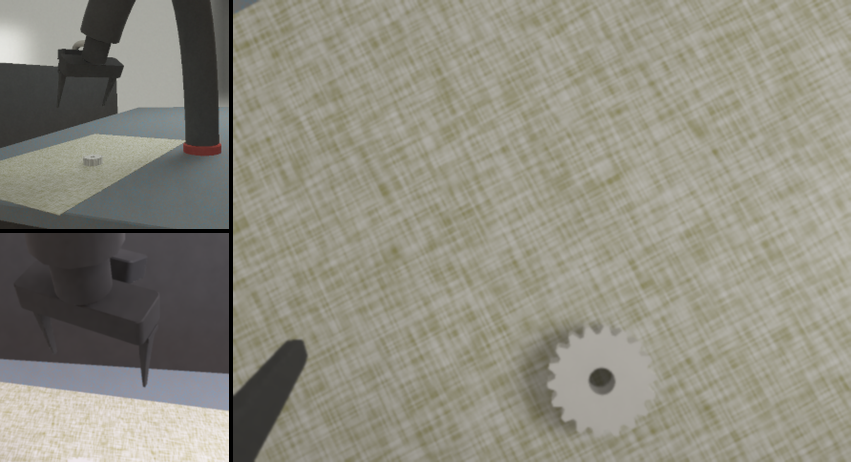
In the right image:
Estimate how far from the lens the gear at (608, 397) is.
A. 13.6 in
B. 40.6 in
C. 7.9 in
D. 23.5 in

C. 7.9 in

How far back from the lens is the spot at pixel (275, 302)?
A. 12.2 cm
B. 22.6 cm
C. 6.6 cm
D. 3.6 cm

B. 22.6 cm

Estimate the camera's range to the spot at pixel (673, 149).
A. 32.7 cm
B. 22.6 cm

B. 22.6 cm

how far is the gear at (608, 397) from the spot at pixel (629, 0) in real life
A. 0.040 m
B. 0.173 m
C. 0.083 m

B. 0.173 m

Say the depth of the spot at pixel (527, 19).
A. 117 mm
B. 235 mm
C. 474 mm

B. 235 mm

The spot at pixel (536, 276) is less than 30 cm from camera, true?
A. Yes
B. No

A. Yes

